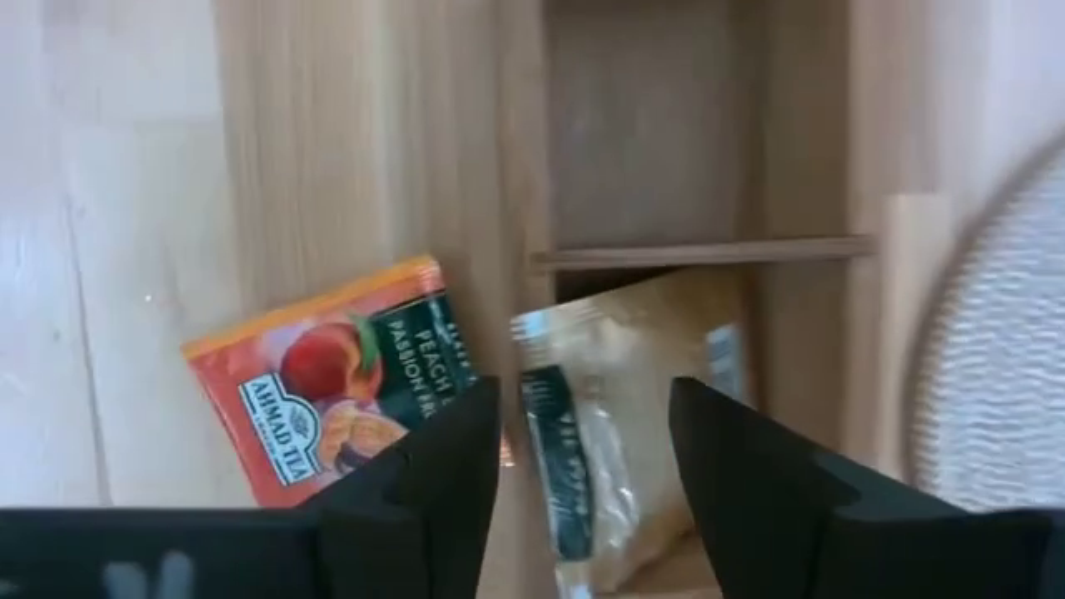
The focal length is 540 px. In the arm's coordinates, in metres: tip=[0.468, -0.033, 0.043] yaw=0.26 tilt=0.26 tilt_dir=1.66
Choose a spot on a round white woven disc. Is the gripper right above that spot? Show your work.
Round white woven disc: at (989, 398)
Going straight down, the gripper lands at: (581, 386)
Offset right in the picture ≈ 0.129 m
Offset up in the picture ≈ -0.016 m
Picture right, in the arm's axes = (cos(yaw), sin(yaw)) = (cos(0.26), sin(0.26)) = (0.966, 0.257)
Picture up, in the arm's axes = (-sin(yaw), cos(yaw)) = (-0.257, 0.966)
Move = offset right · picture right + offset up · picture up = 0.129 · (0.966, 0.257) + (-0.016) · (-0.257, 0.966) = (0.129, 0.018) m
New position = tip + move = (0.468, -0.033) + (0.129, 0.018) = (0.597, -0.015) m
Length of the move = √(0.129² + 0.018²) = 0.130 m
Lined up (within 0.02 m)? 0.130 ≥ 0.02, so no
